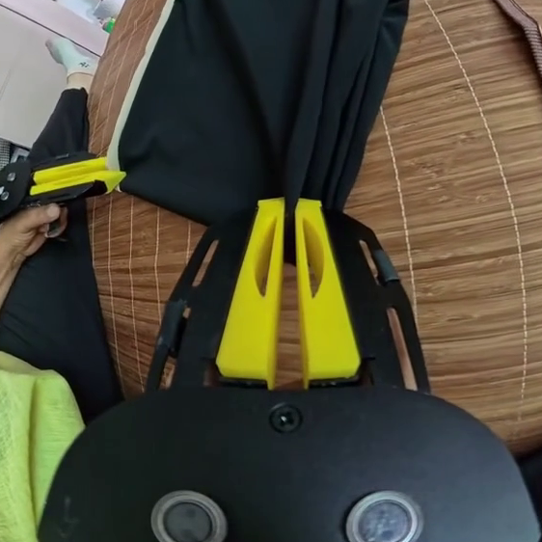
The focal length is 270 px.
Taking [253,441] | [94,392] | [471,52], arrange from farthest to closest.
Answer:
[94,392] → [471,52] → [253,441]

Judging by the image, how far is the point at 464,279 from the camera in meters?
0.136

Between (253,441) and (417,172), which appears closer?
(253,441)

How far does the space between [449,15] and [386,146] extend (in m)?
0.131

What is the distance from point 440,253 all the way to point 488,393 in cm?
9.8

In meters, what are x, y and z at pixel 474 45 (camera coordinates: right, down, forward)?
(0.147, -0.154, 0.111)

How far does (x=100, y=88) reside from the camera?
472 mm

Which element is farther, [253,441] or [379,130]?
[379,130]

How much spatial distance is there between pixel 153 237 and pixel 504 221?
33.5 centimetres

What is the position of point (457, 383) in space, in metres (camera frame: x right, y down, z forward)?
(0.114, 0.077, 0.140)

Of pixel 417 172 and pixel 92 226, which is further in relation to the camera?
pixel 92 226

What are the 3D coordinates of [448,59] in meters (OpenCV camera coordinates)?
(0.127, -0.145, 0.124)

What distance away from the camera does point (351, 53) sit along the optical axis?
14.8cm

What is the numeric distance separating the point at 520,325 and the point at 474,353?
33mm

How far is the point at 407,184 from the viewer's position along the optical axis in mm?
153

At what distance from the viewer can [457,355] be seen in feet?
0.458

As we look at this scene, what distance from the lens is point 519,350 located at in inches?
4.62

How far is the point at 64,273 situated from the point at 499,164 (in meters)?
0.543

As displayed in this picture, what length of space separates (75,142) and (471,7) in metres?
0.689

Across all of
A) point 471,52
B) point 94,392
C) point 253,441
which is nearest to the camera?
point 253,441

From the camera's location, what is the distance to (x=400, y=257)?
158 mm

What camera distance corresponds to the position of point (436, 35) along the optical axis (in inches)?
4.93

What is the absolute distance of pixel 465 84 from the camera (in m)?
0.122
